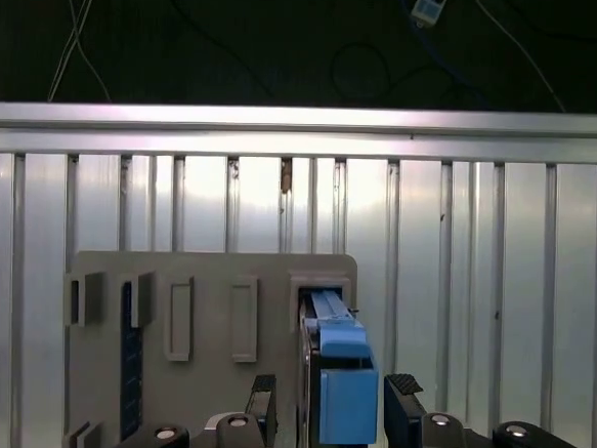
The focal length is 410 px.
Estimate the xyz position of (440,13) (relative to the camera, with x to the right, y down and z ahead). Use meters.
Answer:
(0.400, -0.590, 1.142)

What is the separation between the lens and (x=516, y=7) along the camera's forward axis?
1.141 meters

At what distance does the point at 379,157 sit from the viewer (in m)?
0.304

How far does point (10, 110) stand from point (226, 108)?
0.162m

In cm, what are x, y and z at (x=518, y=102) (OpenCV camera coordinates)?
(62.4, -34.6, 114.1)

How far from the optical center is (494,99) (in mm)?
1142

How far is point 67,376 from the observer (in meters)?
0.301

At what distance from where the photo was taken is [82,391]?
295 millimetres

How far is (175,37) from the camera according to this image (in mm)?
1155

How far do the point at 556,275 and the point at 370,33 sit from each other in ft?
3.343

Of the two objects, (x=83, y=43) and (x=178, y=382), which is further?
(x=83, y=43)

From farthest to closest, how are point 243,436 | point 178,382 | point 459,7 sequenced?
1. point 459,7
2. point 178,382
3. point 243,436

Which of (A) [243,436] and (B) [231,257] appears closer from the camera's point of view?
(A) [243,436]

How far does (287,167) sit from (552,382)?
0.843 ft

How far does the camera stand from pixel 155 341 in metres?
0.293

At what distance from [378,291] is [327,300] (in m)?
0.088

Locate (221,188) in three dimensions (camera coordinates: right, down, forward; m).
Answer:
(-0.057, -0.027, 0.305)

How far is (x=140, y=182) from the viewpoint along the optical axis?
30.6 centimetres

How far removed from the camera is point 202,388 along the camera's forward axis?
0.291m

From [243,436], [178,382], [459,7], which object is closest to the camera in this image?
[243,436]

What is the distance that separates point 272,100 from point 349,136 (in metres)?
0.897

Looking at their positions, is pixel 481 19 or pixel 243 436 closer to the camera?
pixel 243 436

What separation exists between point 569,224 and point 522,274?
52mm
